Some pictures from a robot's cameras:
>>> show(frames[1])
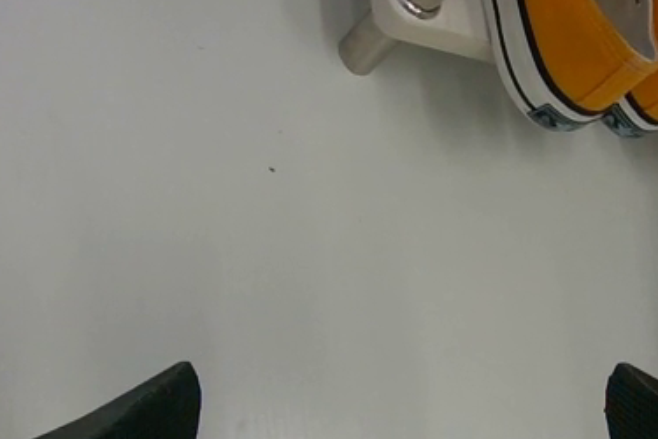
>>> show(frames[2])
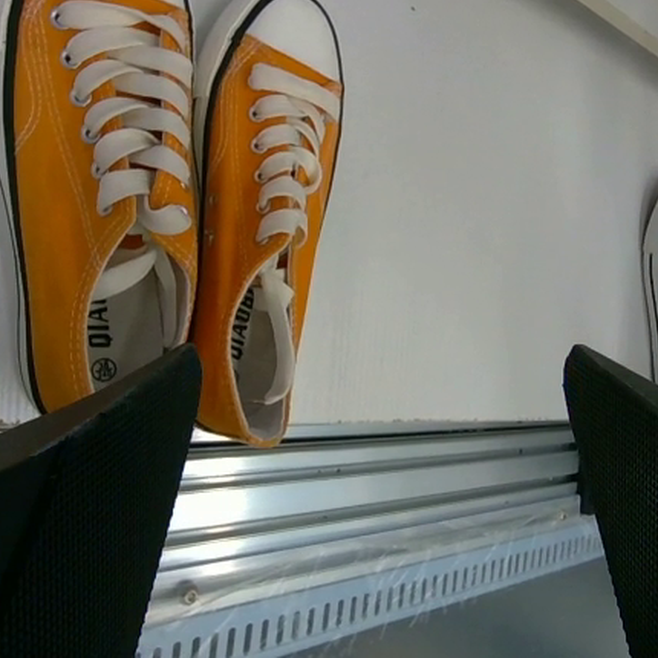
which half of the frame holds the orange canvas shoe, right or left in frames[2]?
left
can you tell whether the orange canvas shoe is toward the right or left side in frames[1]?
right
